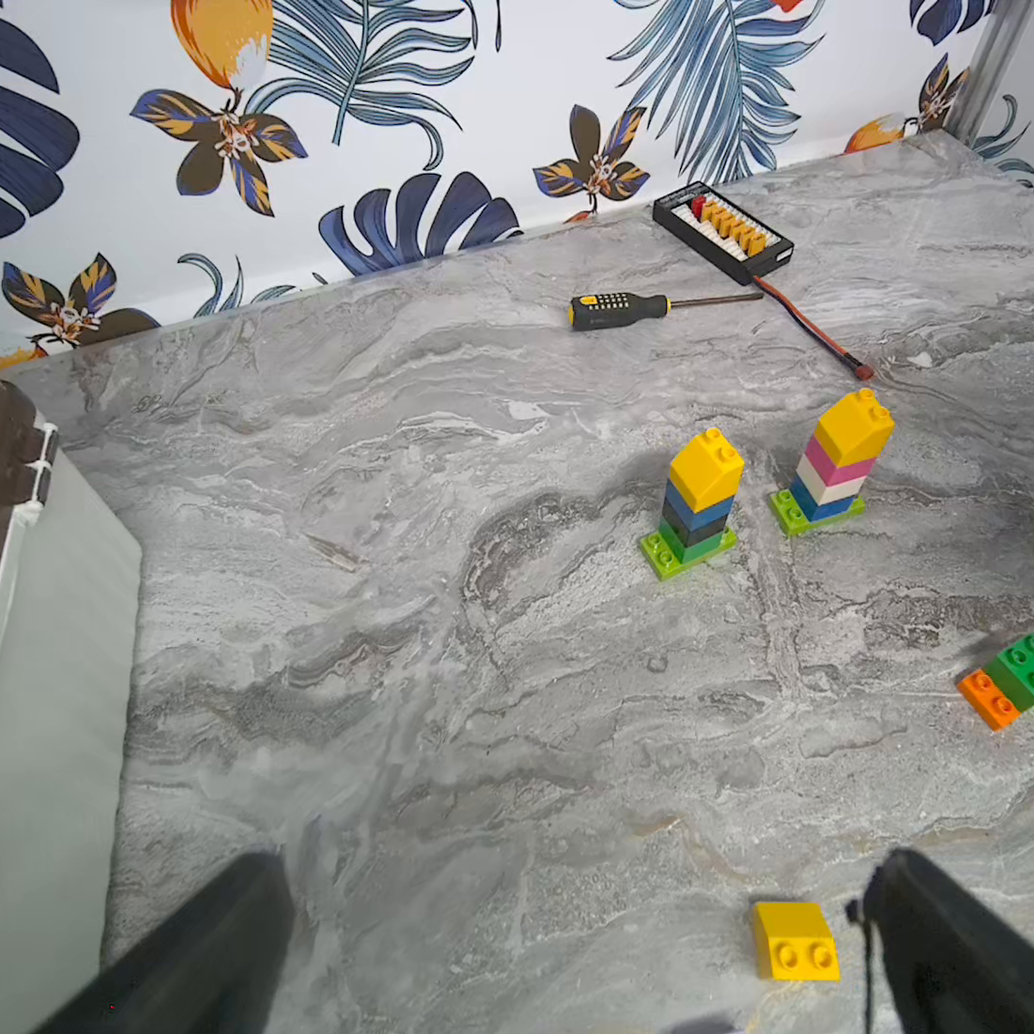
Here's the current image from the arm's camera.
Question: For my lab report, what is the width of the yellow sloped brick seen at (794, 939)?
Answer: ~3.8cm

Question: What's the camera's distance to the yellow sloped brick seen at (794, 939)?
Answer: ~30.6cm

